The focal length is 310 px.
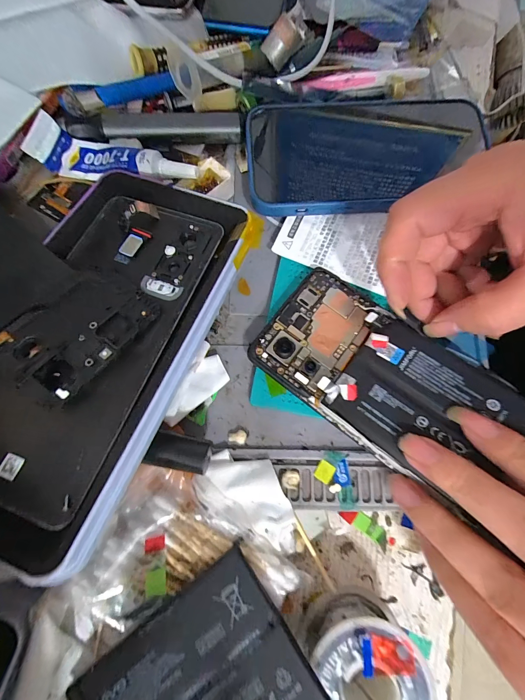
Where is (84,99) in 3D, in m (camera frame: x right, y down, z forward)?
(-0.115, -0.162, 0.198)

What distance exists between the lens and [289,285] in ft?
0.631

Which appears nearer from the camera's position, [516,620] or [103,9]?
[516,620]

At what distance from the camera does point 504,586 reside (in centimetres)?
11.8

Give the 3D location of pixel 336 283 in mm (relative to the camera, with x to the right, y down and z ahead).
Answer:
(46, -41, 189)

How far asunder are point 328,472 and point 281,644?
74 mm

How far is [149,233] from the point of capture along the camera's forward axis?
0.171 m

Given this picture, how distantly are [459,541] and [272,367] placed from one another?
116mm

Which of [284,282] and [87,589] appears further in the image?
[284,282]

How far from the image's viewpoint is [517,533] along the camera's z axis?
0.117 metres

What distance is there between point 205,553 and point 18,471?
90 millimetres

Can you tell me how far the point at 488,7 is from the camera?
281 millimetres

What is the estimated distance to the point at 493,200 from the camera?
130mm

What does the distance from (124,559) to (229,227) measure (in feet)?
0.571

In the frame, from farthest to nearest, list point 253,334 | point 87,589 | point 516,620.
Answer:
point 253,334, point 87,589, point 516,620

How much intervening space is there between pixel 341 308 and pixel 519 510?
0.397 ft

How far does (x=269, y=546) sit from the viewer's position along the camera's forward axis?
0.493 ft

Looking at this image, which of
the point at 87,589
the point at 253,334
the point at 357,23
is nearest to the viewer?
the point at 87,589

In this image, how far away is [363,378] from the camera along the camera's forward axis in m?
0.170

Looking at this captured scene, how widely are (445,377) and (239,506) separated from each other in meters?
0.128

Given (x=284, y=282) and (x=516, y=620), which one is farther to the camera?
(x=284, y=282)

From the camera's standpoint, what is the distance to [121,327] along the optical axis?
5.68 inches

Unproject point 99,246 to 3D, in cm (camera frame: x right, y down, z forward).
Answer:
(-9.1, -5.8, 17.1)
